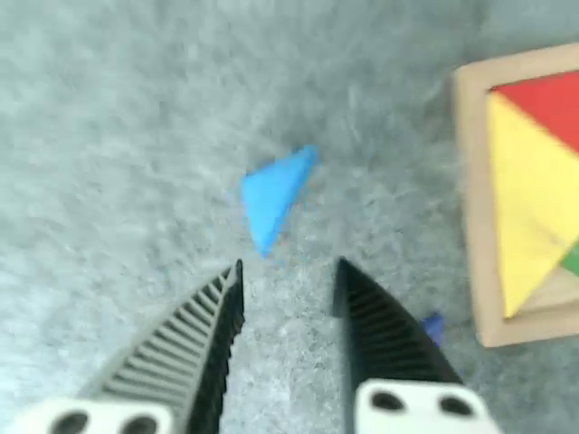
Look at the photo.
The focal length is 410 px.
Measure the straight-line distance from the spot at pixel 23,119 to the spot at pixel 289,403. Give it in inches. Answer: Looks like 7.0 inches.
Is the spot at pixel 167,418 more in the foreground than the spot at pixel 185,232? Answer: Yes
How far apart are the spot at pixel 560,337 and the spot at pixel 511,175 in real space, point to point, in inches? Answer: Straight line: 3.4 inches.
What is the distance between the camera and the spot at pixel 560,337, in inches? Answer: 7.5 inches.
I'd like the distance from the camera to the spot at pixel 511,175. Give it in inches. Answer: 6.5 inches from the camera.
